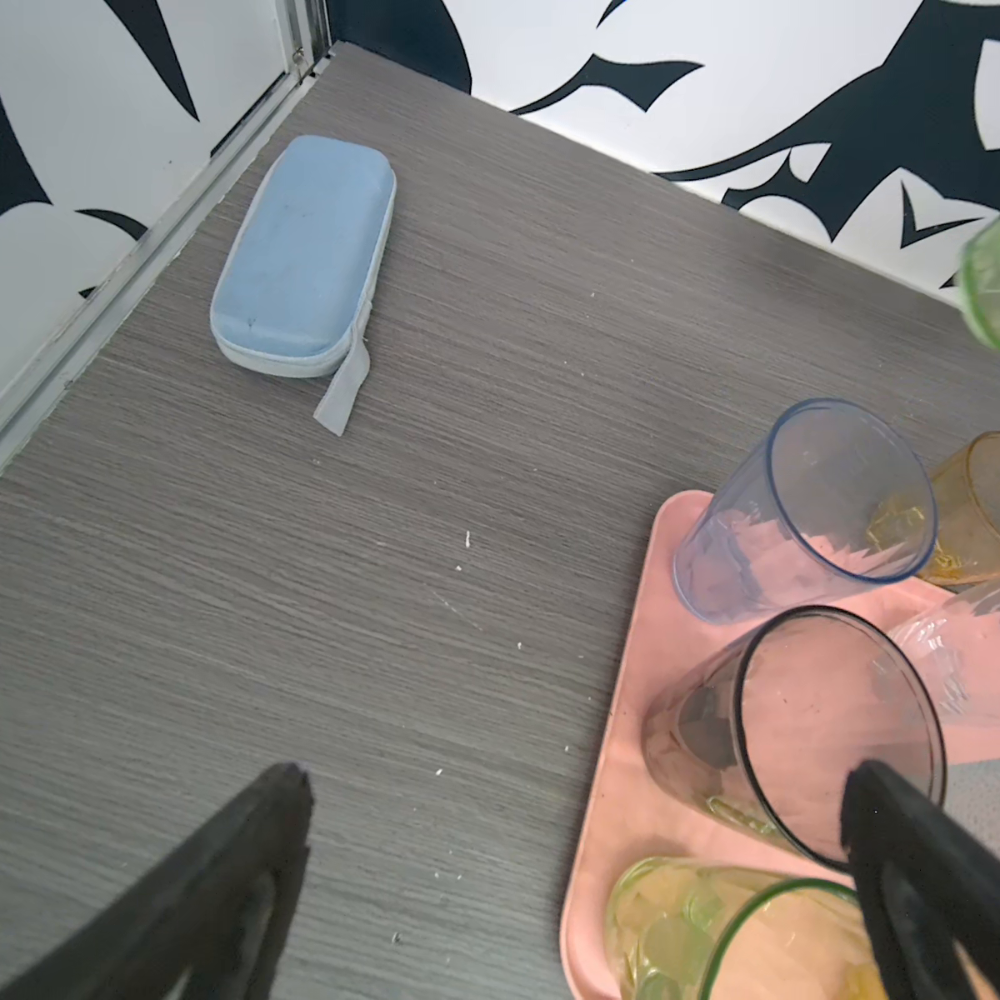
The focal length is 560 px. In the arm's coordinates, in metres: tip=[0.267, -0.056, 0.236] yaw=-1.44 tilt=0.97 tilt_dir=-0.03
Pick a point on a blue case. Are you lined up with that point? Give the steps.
Blue case: at (293, 297)
Going straight down, the gripper lands at: (465, 796)
Offset right in the image ≈ -0.127 m
Offset up in the image ≈ 0.251 m
Image right, in the arm's axes = (cos(yaw), sin(yaw)) = (cos(-1.44), sin(-1.44)) = (0.130, -0.991)
Image up, in the arm's axes = (-sin(yaw), cos(yaw)) = (0.991, 0.130)
Move = offset right * image right + offset up * image up = -0.127 * (0.130, -0.991) + 0.251 * (0.991, 0.130) = (0.232, 0.158) m
New position = tip + move = (0.267, -0.056) + (0.232, 0.158) = (0.499, 0.102) m
Length of the move = sqrt(0.232^2 + 0.158^2) = 0.281 m
Lined up (within 0.02 m)? 0.281 >= 0.02, so no
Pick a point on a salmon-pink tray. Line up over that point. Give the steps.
Salmon-pink tray: at (637, 824)
Going straight down, the gripper lands at: (465, 796)
Offset right in the image ≈ 0.092 m
Offset up in the image ≈ -0.012 m
Image right, in the arm's axes = (cos(yaw), sin(yaw)) = (cos(-1.44), sin(-1.44)) = (0.130, -0.991)
Image up, in the arm's axes = (-sin(yaw), cos(yaw)) = (0.991, 0.130)
Move = offset right * image right + offset up * image up = 0.092 * (0.130, -0.991) + (-0.012) * (0.991, 0.130) = (0.000, -0.093) m
New position = tip + move = (0.267, -0.056) + (0.000, -0.093) = (0.267, -0.149) m
Length of the move = sqrt(0.000^2 + (-0.093)^2) = 0.093 m
Lined up to begin with (within 0.02 m)? 0.093 >= 0.02, so no
